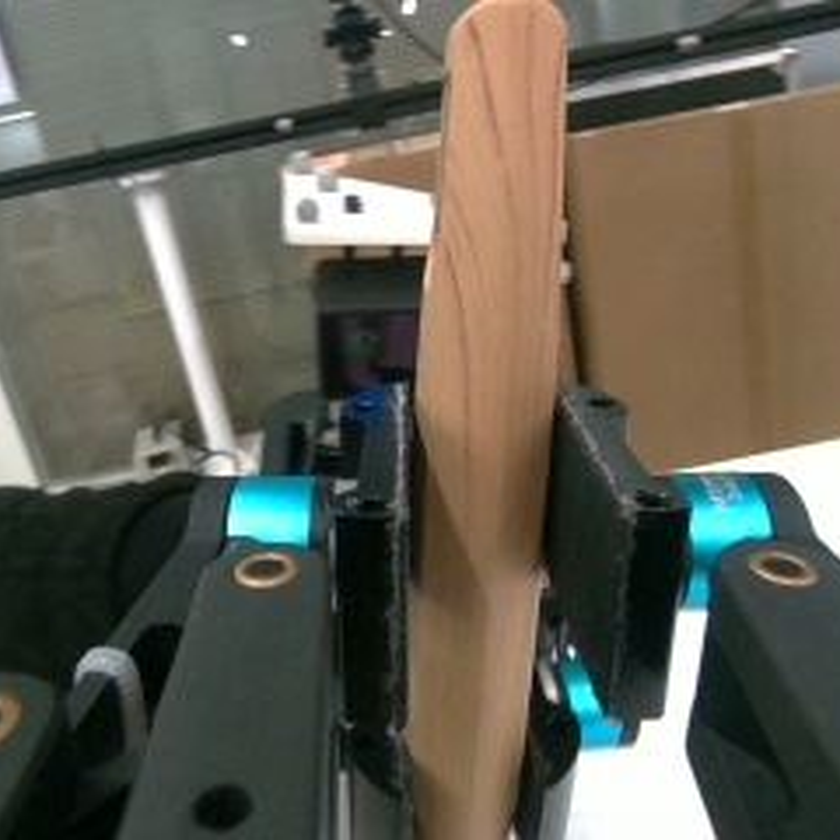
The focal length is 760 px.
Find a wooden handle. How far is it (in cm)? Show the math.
Position in the image: (488, 323)
Endpoints: (418, 415), (551, 424)
Size in pixels = √((551 - 418)² + (424 - 415)²) = 133 px
True size ≈ 1.6 cm
Distance = focal length · true size / size in pixels = 760 · 1.6 / 133 = 9.1 cm
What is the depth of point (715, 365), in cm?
186.4
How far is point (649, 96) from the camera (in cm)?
192.7
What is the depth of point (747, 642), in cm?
6.1
